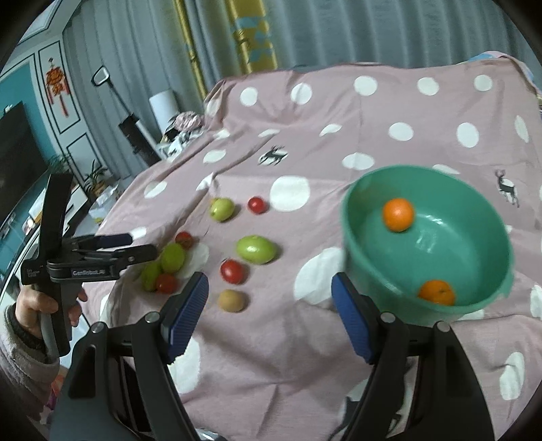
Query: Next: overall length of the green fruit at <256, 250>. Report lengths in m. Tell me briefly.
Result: Looks like 0.051 metres.
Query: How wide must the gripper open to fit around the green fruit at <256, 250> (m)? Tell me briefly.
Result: About 0.034 metres, judging by the image.
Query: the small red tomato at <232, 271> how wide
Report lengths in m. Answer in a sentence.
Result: I'd say 0.031 metres.
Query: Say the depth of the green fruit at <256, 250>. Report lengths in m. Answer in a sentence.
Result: It's roughly 0.248 metres from the lens.
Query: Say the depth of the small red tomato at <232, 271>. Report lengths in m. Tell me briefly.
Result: Somewhere near 0.239 metres.
